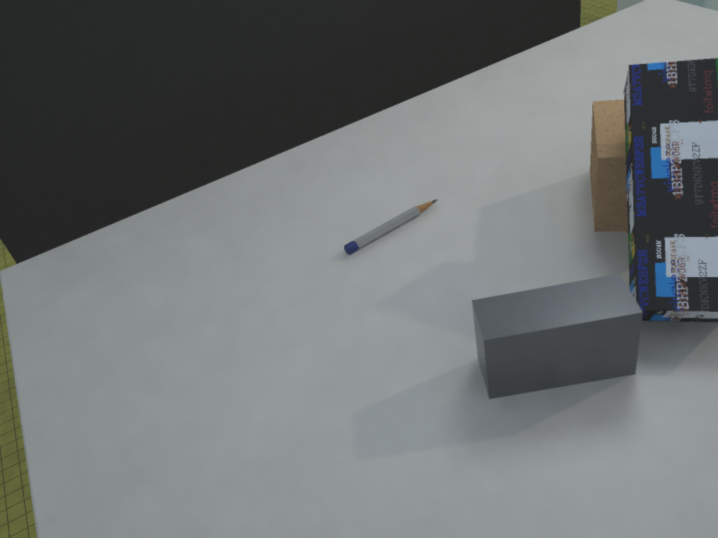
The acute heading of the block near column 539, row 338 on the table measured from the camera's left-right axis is 4°.
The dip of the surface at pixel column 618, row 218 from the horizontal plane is 90°.
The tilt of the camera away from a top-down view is 51°.
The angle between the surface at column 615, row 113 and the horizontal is 0°.
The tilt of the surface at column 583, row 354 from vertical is 0°.
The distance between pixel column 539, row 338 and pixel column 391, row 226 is 8.4 inches.
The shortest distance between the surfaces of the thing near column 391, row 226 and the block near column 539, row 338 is 6.2 inches.
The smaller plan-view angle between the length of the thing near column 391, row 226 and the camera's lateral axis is 34°.
